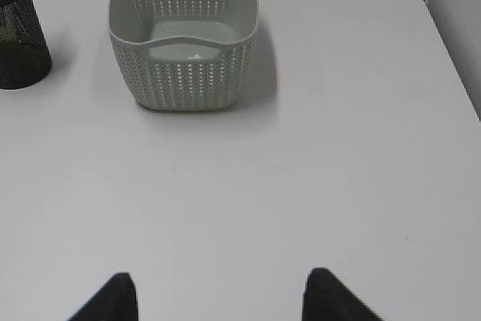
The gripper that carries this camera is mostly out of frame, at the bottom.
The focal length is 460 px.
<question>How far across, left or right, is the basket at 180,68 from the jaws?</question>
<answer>Around 3.3 cm left.</answer>
